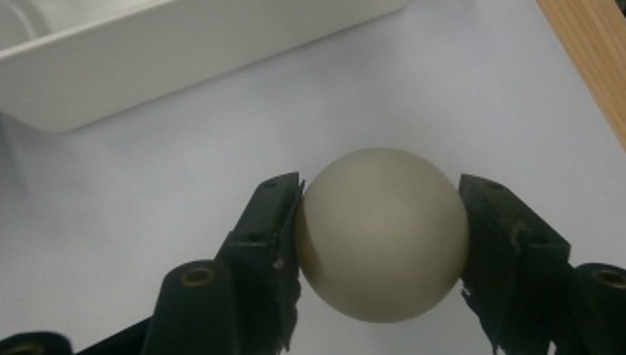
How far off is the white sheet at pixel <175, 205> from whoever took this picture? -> 25.6 centimeters
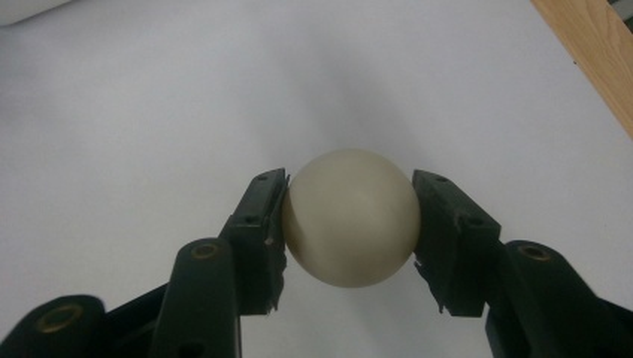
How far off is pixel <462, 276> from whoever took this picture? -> 7.3 centimeters
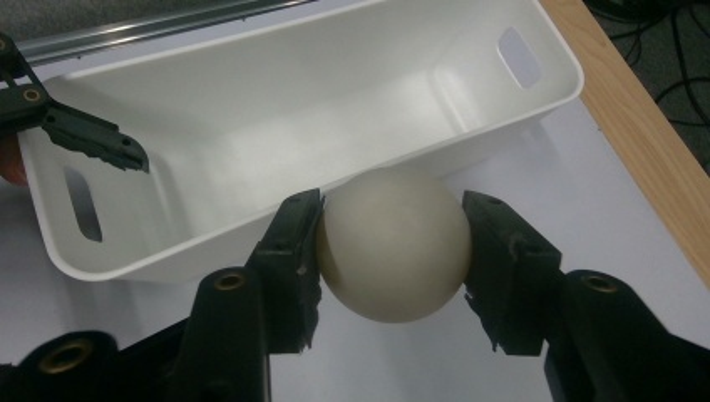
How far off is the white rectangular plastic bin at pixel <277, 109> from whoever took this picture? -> 26.2 centimeters
